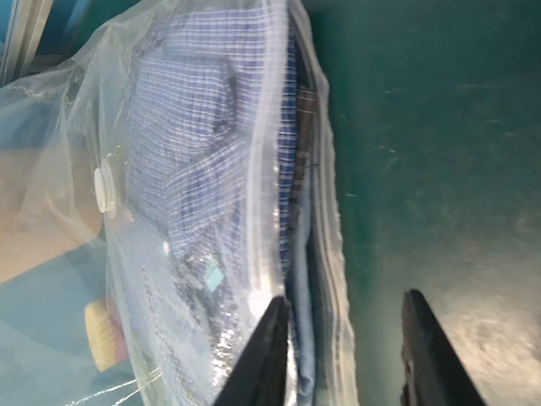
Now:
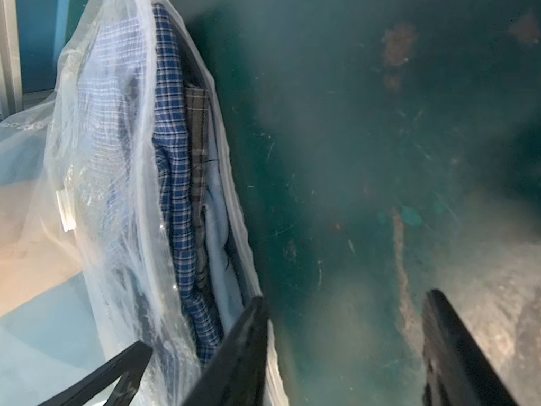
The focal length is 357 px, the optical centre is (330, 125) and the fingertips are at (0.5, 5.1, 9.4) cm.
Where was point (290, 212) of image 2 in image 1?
[405, 227]
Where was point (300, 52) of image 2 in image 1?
[458, 76]
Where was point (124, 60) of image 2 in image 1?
[229, 51]
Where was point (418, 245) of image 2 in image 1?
out of view
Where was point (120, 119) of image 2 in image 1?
[217, 111]
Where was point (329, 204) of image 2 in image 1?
[465, 226]
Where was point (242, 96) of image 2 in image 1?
[359, 105]
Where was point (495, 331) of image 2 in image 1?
out of view
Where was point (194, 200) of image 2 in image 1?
[293, 202]
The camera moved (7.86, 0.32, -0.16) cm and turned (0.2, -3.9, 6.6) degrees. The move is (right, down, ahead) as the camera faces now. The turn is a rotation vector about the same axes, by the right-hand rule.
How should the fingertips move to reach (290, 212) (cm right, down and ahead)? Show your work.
In image 1: (405, 227)
Lens distortion: small
With the camera's turn undone = (405, 227) rotated by (-0.2, 3.9, -6.6) degrees = (442, 219)
Disparity in x = 442 - 290 = 152 px
Pixels from centre = 442 - 330 = 112 px
Depth = (focal length * move right - pixels from centre * move ahead) / disparity = (357 * 7.86 - 112 * (-0.16)) / 152 = (2806.02 - (-17.92)) / 152 = 2823.94 / 152 = 18.6 cm
Right of the camera: about -2.1 cm
Down from the camera: about 4.3 cm
From the fingertips = (right, down, depth) - fingertips = (-2.1, 4.3, 18.6) - (0.5, 5.1, 9.4) = (-2.6, -0.8, 9.2) cm
Would closing now pinch that exact spot? no
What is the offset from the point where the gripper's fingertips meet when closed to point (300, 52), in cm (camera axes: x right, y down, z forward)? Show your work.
In image 1: (458, 76)
Lens distortion: small
With the camera's turn undone = (458, 76) rotated by (-0.2, 3.9, -6.6) degrees = (479, 60)
Disparity in x = 479 - 300 = 179 px
Pixels from centre = 479 - 330 = 149 px
Depth = (focal length * move right - pixels from centre * move ahead) / disparity = (357 * 7.86 - 149 * (-0.16)) / 179 = (2806.02 - (-23.84)) / 179 = 2829.86 / 179 = 15.8 cm
Right of the camera: about -1.3 cm
Down from the camera: about -3.0 cm
From the fingertips = (right, down, depth) - fingertips = (-1.3, -3.0, 15.8) - (0.5, 5.1, 9.4) = (-1.8, -8.1, 6.4) cm
Would closing now pinch that exact spot? no
